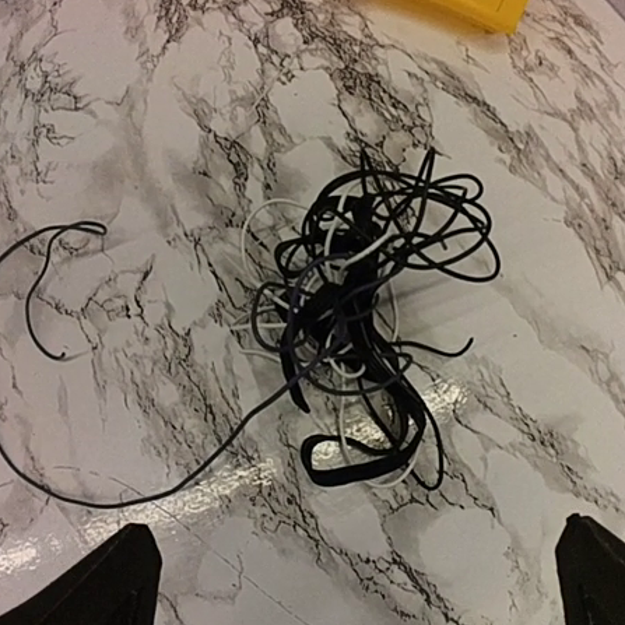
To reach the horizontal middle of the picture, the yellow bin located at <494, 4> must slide left.
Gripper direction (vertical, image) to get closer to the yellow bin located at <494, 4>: up.
